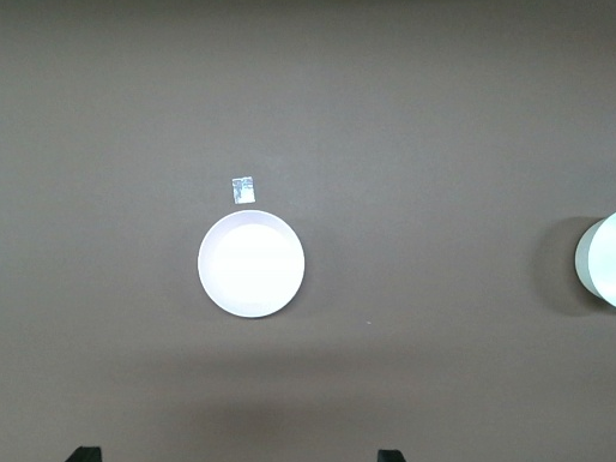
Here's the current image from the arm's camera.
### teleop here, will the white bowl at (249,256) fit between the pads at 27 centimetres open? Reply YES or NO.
YES

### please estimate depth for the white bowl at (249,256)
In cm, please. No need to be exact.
56 centimetres

